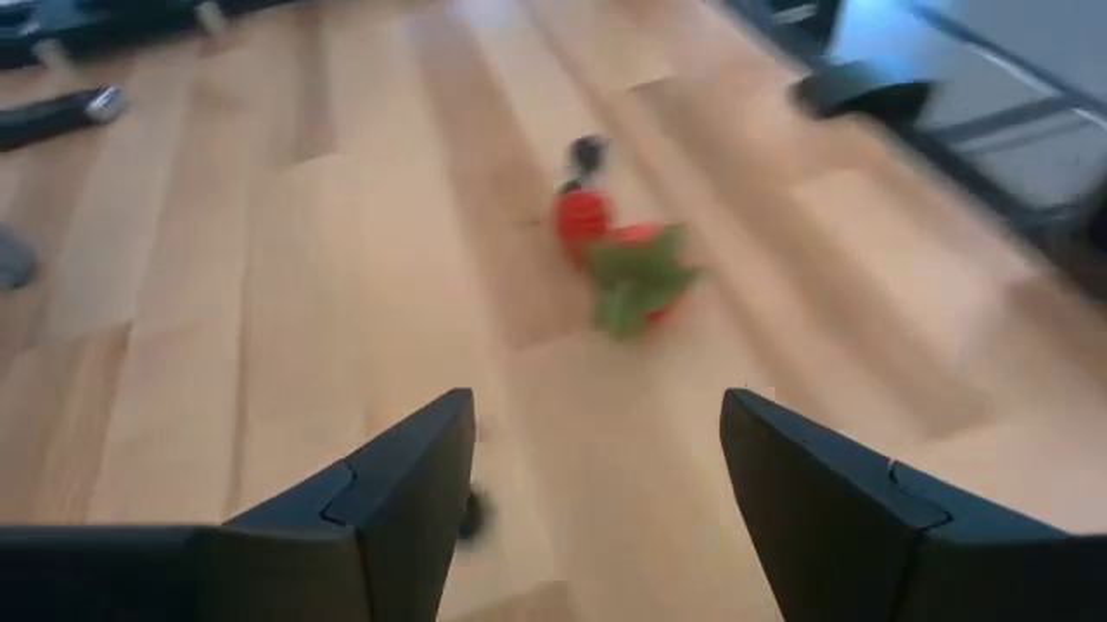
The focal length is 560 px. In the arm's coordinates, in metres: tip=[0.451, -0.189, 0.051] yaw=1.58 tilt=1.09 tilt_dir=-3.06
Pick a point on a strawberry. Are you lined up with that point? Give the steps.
Strawberry: pixel (627, 265)
Going straight down, the gripper lands at: (623, 527)
Gap right in the picture ≈ 0.009 m
Gap up in the picture ≈ 0.072 m
Picture right, in the arm's axes = (cos(yaw), sin(yaw)) = (cos(1.58), sin(1.58)) = (-0.009, 1.000)
Picture up, in the arm's axes = (-sin(yaw), cos(yaw)) = (-1.000, -0.009)
Move = gap right × picture right + gap up × picture up = 0.009 × (-0.009, 1.000) + 0.072 × (-1.000, -0.009) = (-0.072, 0.008) m
Target = tip + move = (0.451, -0.189) + (-0.072, 0.008) = (0.379, -0.181) m
Distance to move = √((-0.072)² + 0.008²) = 0.072 m
Lined up (within 0.02 m)? 0.072 ≥ 0.02, so no
